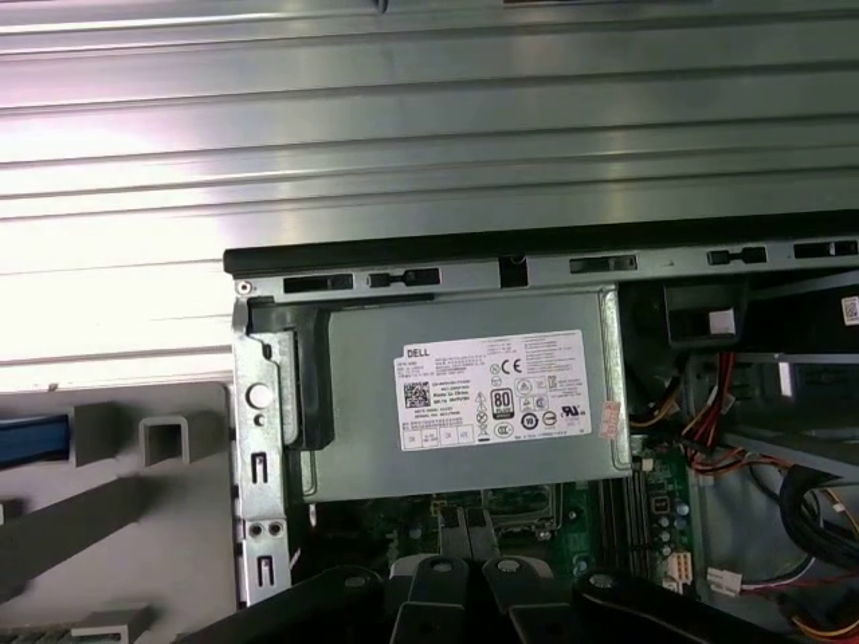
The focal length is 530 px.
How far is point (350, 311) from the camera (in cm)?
21.4
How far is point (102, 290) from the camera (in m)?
0.37
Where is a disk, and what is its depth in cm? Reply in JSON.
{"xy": [27, 440], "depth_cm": 29.2}
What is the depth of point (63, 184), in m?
0.37
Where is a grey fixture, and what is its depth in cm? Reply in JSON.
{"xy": [122, 525], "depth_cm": 34.0}
